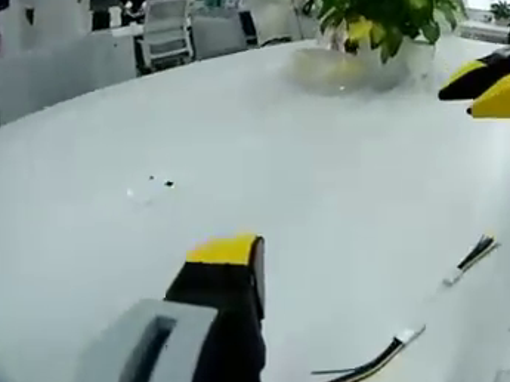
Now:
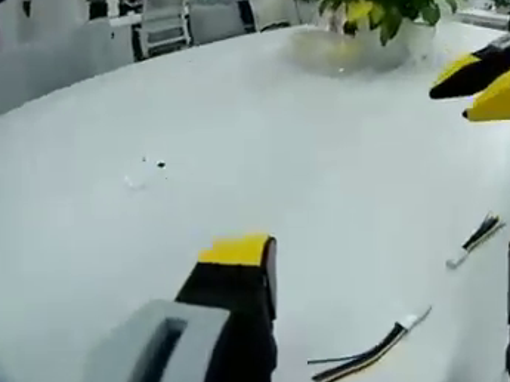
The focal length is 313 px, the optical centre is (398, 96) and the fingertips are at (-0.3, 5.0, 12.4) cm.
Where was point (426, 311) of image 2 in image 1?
[422, 327]
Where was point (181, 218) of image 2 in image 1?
[186, 233]
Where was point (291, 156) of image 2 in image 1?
[293, 175]
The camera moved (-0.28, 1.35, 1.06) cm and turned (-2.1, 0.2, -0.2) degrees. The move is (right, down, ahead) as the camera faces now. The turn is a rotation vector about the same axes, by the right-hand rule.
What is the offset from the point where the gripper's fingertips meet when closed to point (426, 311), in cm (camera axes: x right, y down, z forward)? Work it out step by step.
Match in image 1: (422, 327)
Lens distortion: too large to triangulate
Depth ≈ 17.4 cm
Right of the camera ≈ 1.9 cm
Down from the camera ≈ 14.5 cm
From the fingertips = (right, down, depth) − fingertips = (1.9, 14.5, 17.4) − (-0.3, 5.0, 12.4) = (2.2, 9.5, 5.0) cm
Would the fingertips close on that exact spot? no
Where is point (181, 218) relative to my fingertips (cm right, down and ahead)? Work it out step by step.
Match in image 1: (186, 233)
Lens distortion: too large to triangulate
Depth ≈ 21.9 cm
Right of the camera ≈ -20.0 cm
Down from the camera ≈ 11.2 cm
From the fingertips = (right, down, depth) − fingertips = (-20.0, 11.2, 21.9) − (-0.3, 5.0, 12.4) = (-19.7, 6.2, 9.5) cm
Would the fingertips close on that exact spot? no
